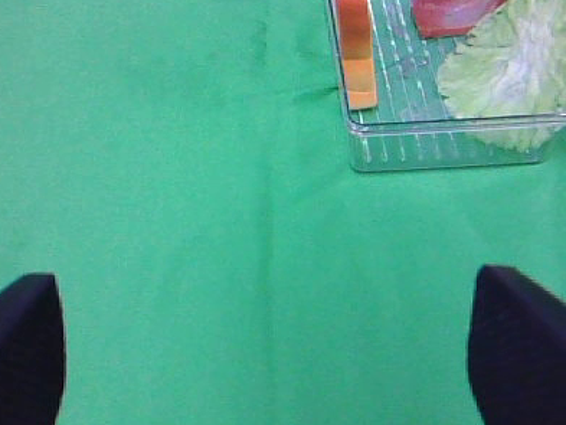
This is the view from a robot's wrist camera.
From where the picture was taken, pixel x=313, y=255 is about 0.41 meters away.
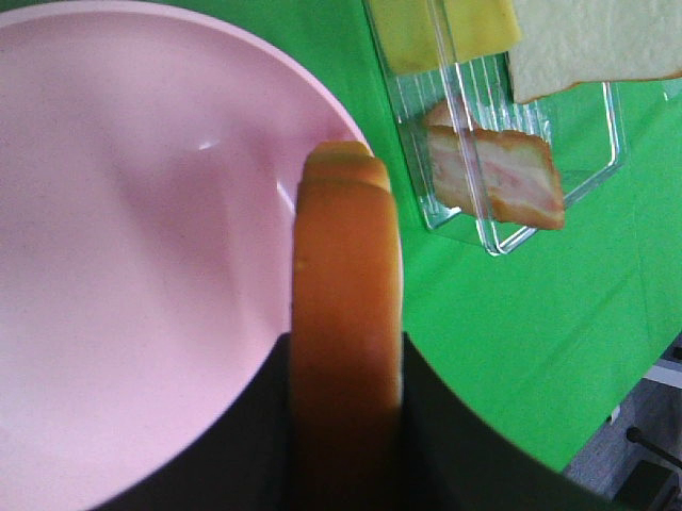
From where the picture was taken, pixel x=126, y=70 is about 0.18 meters away.
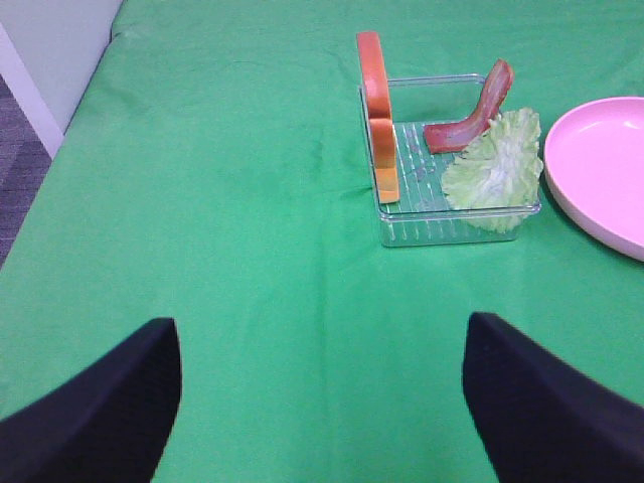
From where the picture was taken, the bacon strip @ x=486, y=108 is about 0.50 meters away.
